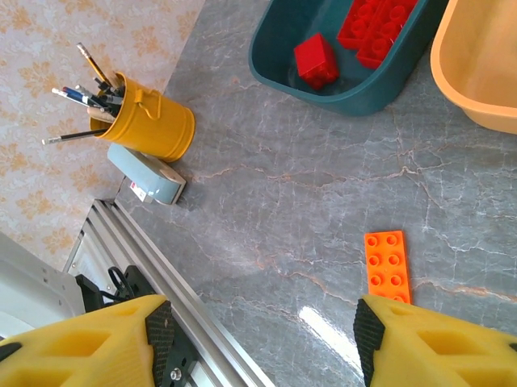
Relative to the small blue-grey block at pixel column 145, row 173, is the orange lego at pixel column 388, row 264 farther from or closer to the camera? Return JSON.

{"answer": "closer"}

If the robot picked up the small blue-grey block at pixel column 145, row 173, would it need to carry it left or right to reach the orange lego at pixel column 388, row 264? Return JSON.

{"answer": "right"}

Using the orange lego at pixel column 388, row 264 as the anchor, which vertical direction in the image is the small blue-grey block at pixel column 145, row 173? Answer up or down. Return JSON.

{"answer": "up"}

